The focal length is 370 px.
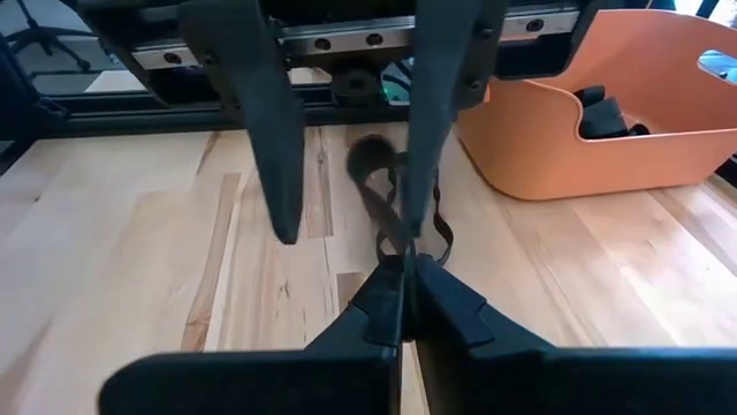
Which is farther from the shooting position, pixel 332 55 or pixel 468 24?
pixel 332 55

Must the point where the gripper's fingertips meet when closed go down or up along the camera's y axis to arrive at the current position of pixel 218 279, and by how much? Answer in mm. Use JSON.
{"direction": "down", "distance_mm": 35}

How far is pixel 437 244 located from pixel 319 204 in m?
0.11

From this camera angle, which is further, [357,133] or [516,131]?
[357,133]

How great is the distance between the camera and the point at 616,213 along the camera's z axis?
342 mm

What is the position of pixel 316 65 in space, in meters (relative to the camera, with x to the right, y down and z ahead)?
(-0.025, -0.060, 0.157)

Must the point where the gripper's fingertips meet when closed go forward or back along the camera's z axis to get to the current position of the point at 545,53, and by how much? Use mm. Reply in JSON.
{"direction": "forward", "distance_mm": 53}

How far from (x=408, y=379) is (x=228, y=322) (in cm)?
12.5

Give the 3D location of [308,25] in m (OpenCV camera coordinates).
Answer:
(-0.025, -0.069, 0.141)

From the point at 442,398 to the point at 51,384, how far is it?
0.26 metres

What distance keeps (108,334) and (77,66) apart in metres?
3.09

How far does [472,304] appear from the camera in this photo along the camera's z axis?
7.3 centimetres

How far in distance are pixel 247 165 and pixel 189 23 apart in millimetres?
275

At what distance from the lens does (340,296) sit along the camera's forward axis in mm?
269

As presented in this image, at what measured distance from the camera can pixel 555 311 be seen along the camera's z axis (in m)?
0.26

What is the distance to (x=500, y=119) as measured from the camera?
311 millimetres

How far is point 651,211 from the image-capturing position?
346mm

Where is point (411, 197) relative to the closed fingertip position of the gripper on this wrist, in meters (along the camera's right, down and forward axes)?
(0.000, -0.021, -0.001)

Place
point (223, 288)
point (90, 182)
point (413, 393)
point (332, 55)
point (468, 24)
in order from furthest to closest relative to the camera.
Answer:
1. point (90, 182)
2. point (223, 288)
3. point (413, 393)
4. point (332, 55)
5. point (468, 24)

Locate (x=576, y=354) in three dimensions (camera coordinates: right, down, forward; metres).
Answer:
(0.019, 0.014, 0.036)

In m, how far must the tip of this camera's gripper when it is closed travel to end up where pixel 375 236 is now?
0.20

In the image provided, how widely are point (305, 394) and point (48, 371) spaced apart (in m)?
0.28

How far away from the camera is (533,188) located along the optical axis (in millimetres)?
336

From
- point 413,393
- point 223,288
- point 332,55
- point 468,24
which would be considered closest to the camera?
point 468,24

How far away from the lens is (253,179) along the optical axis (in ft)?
1.20

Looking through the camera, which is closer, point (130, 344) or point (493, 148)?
point (130, 344)

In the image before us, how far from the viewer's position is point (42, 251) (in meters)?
0.29
